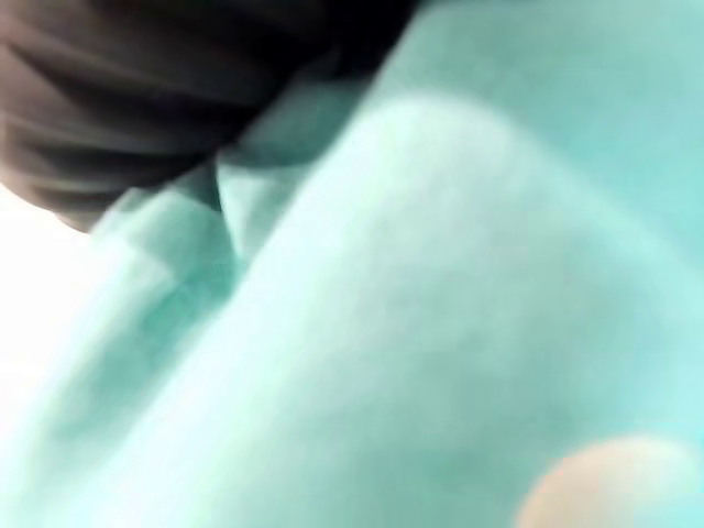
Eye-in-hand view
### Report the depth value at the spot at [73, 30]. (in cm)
6.4 centimeters

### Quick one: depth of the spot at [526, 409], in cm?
7.0 centimeters

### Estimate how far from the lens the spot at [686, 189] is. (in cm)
7.4 centimeters

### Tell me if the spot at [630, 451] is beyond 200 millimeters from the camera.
nope

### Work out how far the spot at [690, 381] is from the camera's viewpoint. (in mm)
65 millimeters

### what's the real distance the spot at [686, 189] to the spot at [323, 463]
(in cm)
9.7 centimeters

